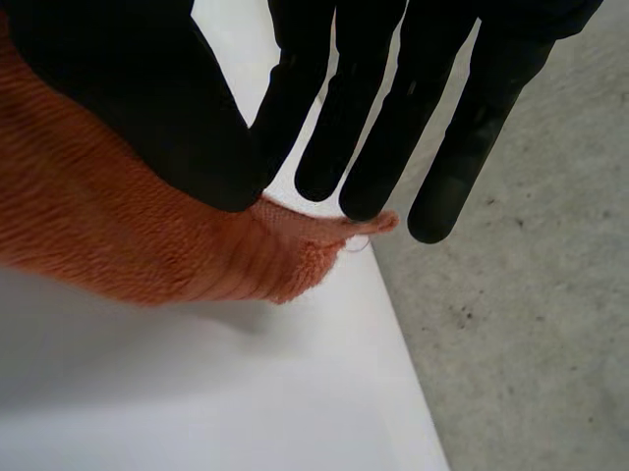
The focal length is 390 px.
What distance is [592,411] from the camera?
0.35 meters

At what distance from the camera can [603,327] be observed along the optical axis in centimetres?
36.6

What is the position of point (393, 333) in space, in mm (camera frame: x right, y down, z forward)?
(87, 107, 410)

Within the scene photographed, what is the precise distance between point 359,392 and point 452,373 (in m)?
0.21

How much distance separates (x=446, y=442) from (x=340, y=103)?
1.286ft

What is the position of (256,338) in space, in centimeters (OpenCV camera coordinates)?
(-2.4, 4.6, 16.9)

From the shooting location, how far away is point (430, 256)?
462 millimetres

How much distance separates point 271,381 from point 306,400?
2.9 centimetres

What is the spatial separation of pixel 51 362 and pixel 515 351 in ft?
1.37

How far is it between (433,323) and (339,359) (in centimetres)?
23.1

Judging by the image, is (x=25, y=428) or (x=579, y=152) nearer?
(x=25, y=428)

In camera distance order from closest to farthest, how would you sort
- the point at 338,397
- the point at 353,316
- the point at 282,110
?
the point at 282,110 < the point at 338,397 < the point at 353,316

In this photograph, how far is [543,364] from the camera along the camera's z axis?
379 millimetres

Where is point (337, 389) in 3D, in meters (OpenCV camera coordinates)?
(0.015, 0.091, 0.223)

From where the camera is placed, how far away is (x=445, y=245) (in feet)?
1.50

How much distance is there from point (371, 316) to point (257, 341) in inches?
8.13

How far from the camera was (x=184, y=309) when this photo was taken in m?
0.14

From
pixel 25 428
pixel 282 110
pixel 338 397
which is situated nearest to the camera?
pixel 25 428

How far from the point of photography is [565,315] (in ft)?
1.26

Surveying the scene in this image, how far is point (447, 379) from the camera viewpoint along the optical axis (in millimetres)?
415

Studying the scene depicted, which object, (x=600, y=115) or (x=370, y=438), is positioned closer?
(x=370, y=438)

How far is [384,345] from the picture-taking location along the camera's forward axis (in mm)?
358
